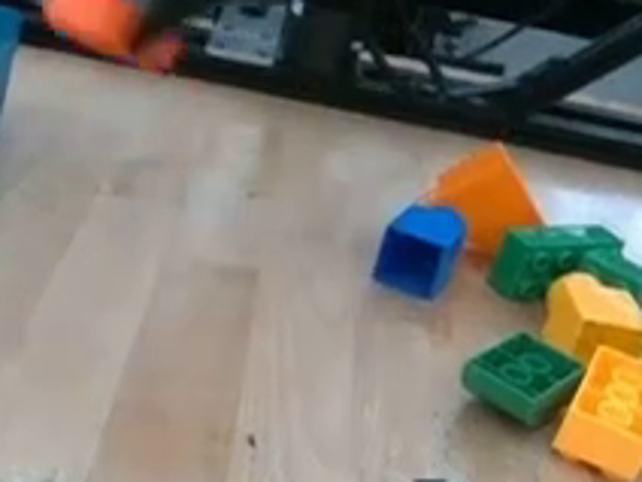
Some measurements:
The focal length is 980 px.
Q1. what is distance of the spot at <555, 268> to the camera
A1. 53.5 centimeters.

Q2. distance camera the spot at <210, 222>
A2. 53.6 centimeters.

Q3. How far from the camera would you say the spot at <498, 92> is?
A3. 76.0 centimeters.

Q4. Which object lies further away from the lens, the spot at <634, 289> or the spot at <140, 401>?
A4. The spot at <634, 289>.

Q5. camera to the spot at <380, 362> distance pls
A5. 45.5 centimeters.

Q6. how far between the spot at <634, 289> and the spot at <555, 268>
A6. 3.7 centimeters.

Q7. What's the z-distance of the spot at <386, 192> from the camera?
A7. 62.8 centimeters.

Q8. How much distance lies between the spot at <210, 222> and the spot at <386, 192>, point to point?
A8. 13.5 centimeters.

